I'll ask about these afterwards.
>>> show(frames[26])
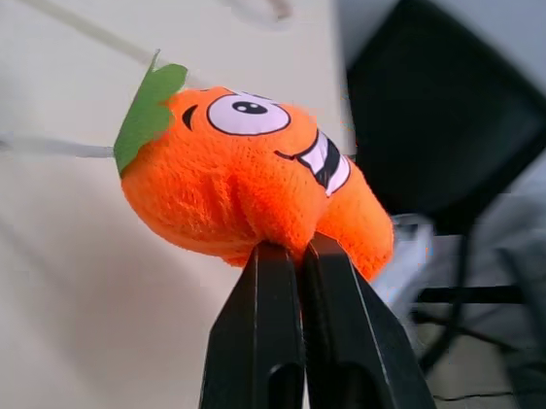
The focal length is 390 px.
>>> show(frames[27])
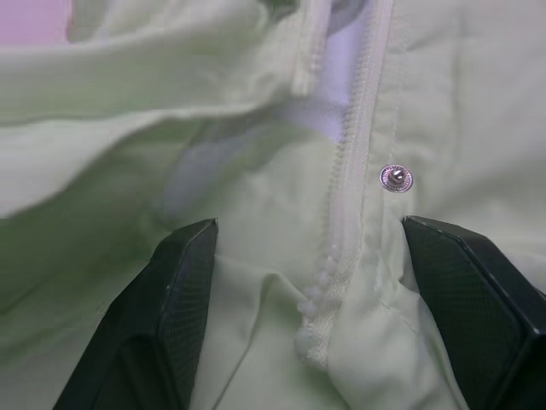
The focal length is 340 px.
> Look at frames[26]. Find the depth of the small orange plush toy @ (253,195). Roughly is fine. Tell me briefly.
It's about 4 inches away.
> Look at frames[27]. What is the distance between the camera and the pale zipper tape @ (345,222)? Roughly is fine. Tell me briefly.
Approximately 4 inches.
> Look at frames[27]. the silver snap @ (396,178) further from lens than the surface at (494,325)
yep
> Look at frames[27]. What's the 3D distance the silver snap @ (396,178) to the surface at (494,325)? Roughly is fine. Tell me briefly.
Looks like 2 inches.
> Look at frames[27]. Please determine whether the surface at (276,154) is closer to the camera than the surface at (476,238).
nope
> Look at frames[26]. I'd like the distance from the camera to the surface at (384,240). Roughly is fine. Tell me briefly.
It's roughly 5 inches from the lens.
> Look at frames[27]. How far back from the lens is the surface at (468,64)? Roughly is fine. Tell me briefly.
Close to 4 inches.
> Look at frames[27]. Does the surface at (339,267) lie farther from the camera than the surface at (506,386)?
yep
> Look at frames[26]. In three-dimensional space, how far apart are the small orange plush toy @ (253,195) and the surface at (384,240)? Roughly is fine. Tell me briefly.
Roughly 2 inches.
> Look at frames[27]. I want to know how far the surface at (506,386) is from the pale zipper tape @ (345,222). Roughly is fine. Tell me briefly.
Looks like 2 inches.
